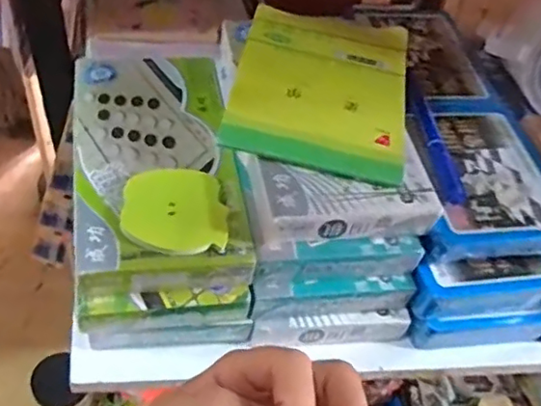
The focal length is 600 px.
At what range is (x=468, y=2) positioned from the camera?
2.128 ft

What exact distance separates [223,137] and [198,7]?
22.9 centimetres

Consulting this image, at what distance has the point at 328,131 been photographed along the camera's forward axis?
43.5 cm

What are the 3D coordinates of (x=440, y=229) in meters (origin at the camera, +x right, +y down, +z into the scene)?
(0.114, 0.018, 0.424)

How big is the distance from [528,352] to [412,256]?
13.8 centimetres

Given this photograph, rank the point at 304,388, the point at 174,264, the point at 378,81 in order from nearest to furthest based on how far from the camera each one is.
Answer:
the point at 304,388 → the point at 174,264 → the point at 378,81

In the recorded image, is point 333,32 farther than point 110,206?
Yes

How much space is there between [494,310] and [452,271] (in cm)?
4.8

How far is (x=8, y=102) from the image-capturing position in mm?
1379

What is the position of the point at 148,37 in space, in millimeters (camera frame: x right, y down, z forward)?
(-110, -148, 537)

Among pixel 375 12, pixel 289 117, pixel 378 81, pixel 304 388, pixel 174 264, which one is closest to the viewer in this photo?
pixel 304 388

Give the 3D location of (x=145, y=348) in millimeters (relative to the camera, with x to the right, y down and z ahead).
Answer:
(-91, 105, 424)

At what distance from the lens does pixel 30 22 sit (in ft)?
1.71

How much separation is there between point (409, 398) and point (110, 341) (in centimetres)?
62.0

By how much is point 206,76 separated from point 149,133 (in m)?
0.08

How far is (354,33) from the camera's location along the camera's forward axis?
0.52 metres

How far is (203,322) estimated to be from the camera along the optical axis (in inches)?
16.15

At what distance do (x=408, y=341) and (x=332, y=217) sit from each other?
14.0 cm

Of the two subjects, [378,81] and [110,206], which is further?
[378,81]

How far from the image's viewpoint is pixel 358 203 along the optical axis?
39.6 centimetres

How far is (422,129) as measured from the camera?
476mm

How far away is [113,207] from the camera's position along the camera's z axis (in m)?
0.40

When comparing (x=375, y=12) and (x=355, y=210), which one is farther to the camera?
(x=375, y=12)
